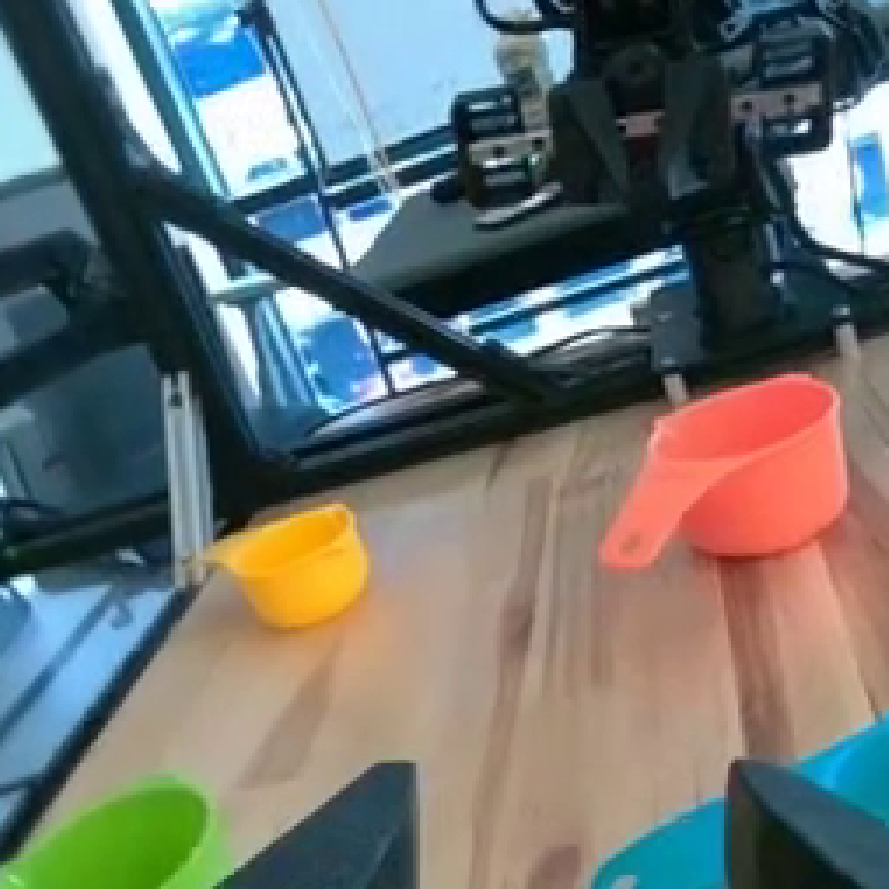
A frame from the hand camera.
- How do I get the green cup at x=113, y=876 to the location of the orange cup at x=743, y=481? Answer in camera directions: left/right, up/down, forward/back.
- Right by 24.0 centimetres, up by 14.8 centimetres, forward by 7.9 centimetres.
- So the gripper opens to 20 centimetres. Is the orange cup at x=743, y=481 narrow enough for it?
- Yes.
